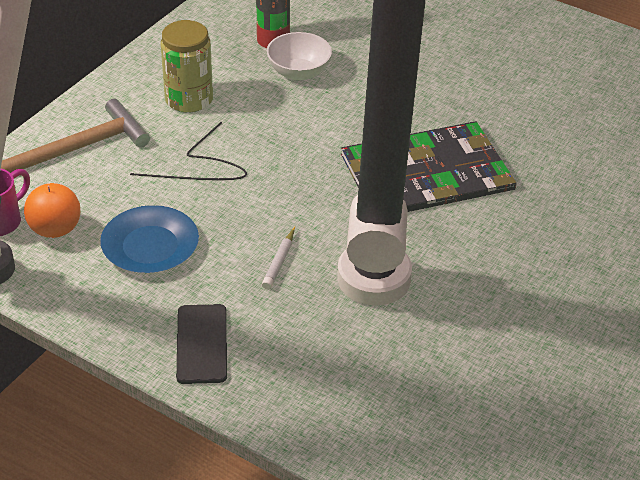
1. camera to the plate at x=149, y=239 distance pls
(Unit: m) Just the number.
1.99
2. Find the real distance, not the image one, between the book at x=446, y=166 and pixel x=360, y=3. (Unit: m) Just the number.
0.50
3. Give me the depth of the mug at x=11, y=199. (Unit: m) Just the number.
1.97
4. Work out which of pixel x=377, y=15 and the book at x=446, y=166 is closer to the camera.
pixel x=377, y=15
5. Could you estimate how far the bowl at x=299, y=55 is from the camera (m)? Just the number.
2.33
6. Report the depth value at pixel x=277, y=8. (Unit: m) Just the number.
2.30
7. How far away does pixel x=360, y=3 sit from the point where this was shot (m)? Just the number.
2.47
8. Please compute the straight-line distance between the mug at x=11, y=199 and the plate at x=149, y=239. (Unit: m) Just the number.
0.21
